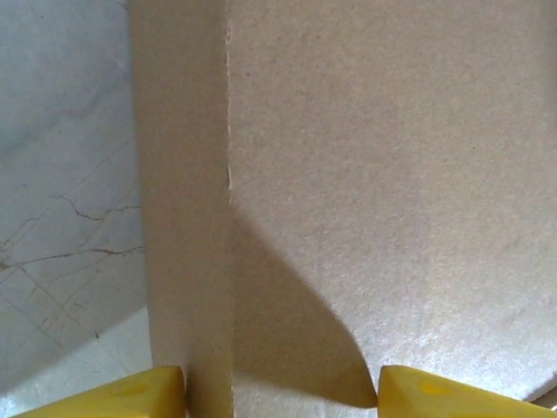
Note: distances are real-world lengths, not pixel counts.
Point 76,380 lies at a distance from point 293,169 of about three inches.
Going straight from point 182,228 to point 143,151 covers one inch.
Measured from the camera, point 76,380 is four inches away.
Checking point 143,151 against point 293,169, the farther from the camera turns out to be point 143,151.
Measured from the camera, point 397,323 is four inches away.
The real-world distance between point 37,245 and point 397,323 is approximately three inches.
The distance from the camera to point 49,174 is four inches.
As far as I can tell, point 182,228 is three inches from the camera.
